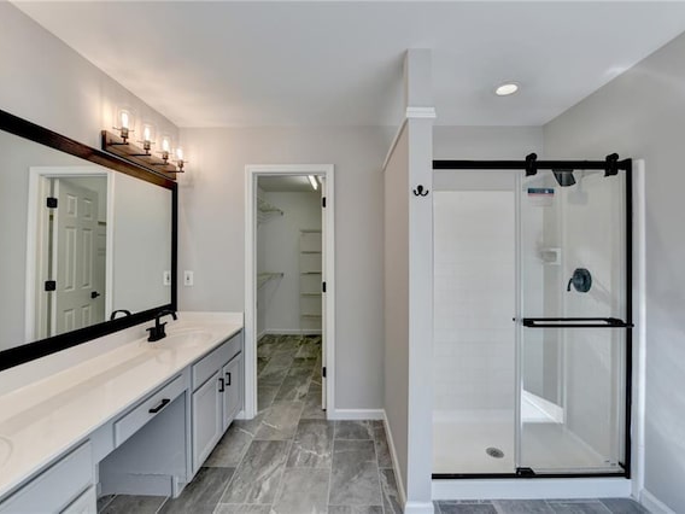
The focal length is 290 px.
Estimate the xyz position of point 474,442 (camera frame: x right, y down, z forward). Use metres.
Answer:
(1.01, 1.41, 2.17)

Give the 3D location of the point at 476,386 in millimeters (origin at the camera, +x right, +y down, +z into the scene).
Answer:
(1197, 1141, 2514)

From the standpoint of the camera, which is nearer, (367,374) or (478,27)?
(478,27)

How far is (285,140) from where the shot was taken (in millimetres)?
2570

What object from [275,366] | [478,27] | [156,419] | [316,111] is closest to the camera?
[478,27]

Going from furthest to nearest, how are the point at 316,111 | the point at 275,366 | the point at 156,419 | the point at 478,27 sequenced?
the point at 275,366 → the point at 316,111 → the point at 156,419 → the point at 478,27

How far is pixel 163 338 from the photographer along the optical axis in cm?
219

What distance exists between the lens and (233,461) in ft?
6.67

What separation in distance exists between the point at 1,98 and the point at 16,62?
0.21 meters

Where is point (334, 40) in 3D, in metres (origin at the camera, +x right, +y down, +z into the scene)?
(-0.03, -1.13, 1.53)

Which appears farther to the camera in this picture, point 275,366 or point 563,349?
point 275,366

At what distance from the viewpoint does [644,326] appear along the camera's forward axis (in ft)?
5.21

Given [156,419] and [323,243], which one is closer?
[156,419]

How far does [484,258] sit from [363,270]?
1.08 meters

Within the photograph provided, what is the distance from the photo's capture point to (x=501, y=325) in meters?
2.51

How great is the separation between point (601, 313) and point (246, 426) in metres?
2.71

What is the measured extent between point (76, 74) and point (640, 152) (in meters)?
3.26

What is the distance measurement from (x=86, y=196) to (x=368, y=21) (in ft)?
5.92

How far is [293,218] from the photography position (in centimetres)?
520

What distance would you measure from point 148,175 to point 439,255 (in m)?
2.41

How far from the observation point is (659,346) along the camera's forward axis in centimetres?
151

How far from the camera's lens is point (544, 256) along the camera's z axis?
72.5 inches

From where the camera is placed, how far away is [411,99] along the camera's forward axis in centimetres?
151
